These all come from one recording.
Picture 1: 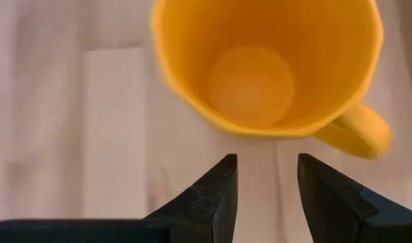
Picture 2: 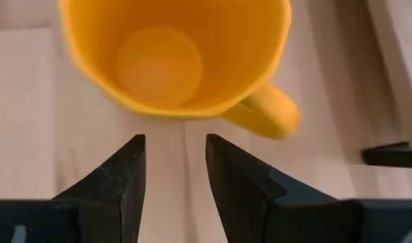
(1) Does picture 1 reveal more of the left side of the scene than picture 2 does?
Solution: yes
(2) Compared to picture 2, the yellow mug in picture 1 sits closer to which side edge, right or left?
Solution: right
